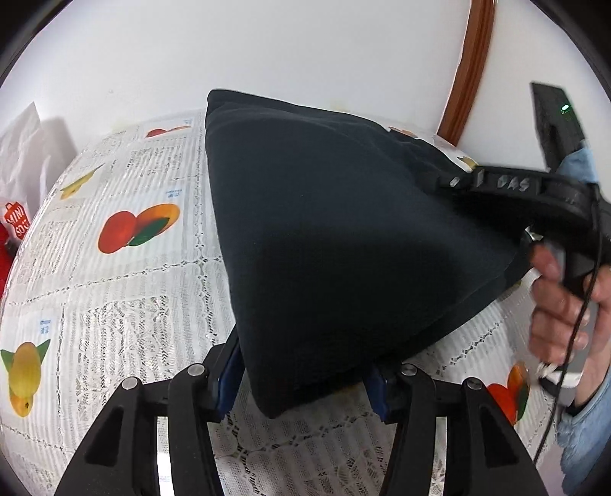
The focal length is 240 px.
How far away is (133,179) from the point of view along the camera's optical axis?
0.202 m

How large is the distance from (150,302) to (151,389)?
71mm

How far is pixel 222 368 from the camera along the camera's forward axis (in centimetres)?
7.8

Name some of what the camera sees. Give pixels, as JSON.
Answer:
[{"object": "black garment", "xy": [344, 237]}, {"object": "red bag", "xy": [15, 225]}, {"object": "white bag", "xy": [23, 153]}]

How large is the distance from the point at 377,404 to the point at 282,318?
1.97 inches

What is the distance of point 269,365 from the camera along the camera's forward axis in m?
0.084

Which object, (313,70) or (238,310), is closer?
(238,310)

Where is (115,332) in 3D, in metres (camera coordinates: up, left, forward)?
(-0.042, 0.113, 0.105)

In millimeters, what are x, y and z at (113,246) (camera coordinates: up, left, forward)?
(15, 152, 143)

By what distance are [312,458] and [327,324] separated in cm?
6.9

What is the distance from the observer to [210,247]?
0.512ft

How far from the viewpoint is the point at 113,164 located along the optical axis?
0.219 meters

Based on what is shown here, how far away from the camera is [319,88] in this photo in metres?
0.402

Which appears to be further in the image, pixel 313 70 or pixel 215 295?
pixel 313 70

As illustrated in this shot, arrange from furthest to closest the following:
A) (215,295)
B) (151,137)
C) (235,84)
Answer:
1. (235,84)
2. (151,137)
3. (215,295)

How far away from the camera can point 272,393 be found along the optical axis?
0.087m

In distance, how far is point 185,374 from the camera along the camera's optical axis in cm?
7.2

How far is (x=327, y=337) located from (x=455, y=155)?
558 mm
